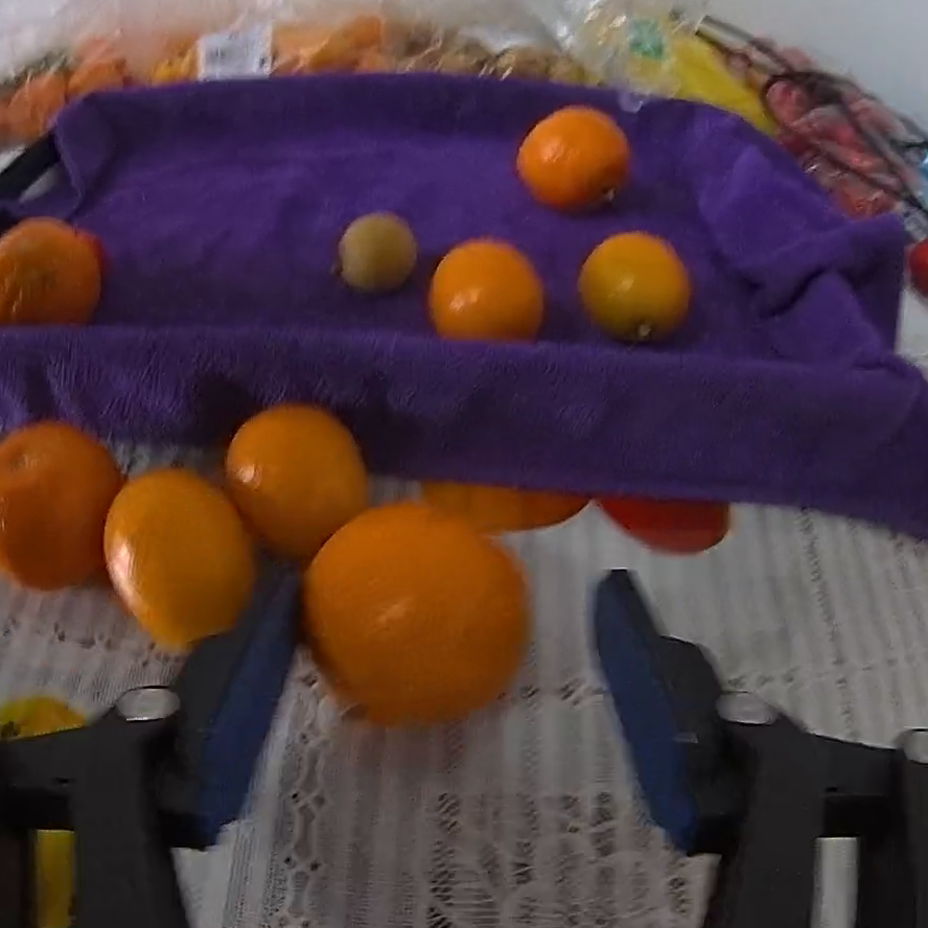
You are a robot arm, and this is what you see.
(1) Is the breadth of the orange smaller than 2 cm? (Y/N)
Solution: N
